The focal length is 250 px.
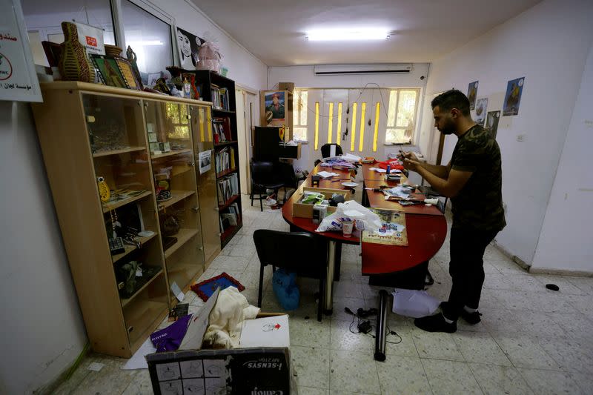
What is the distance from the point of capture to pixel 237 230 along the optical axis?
12.2 ft

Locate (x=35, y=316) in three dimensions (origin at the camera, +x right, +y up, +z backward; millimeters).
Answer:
(-1498, -682, -1453)

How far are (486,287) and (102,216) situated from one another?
3310 millimetres

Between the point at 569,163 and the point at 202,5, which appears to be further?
the point at 202,5

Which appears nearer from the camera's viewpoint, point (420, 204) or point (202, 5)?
point (420, 204)

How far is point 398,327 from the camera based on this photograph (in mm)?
2023

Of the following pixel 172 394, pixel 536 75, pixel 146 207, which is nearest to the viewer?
pixel 172 394

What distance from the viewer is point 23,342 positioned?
1.39 meters

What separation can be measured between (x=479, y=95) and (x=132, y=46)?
458 cm

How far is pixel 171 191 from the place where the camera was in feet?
8.32

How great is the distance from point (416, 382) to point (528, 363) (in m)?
0.83

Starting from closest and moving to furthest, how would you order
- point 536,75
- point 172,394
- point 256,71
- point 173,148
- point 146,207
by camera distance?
point 172,394 → point 146,207 → point 173,148 → point 536,75 → point 256,71

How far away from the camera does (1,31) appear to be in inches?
44.4

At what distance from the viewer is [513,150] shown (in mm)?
3090

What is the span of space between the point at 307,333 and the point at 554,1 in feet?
13.2

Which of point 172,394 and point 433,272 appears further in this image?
point 433,272

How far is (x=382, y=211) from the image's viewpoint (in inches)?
83.7

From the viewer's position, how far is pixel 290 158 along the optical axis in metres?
5.62

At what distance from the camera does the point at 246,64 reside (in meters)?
4.97

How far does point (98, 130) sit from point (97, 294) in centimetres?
106

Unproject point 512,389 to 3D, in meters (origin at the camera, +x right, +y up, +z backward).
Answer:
(1.32, -1.18, -1.55)

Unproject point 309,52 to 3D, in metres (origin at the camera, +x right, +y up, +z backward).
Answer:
(0.26, 2.94, -5.13)

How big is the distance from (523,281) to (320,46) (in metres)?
4.59
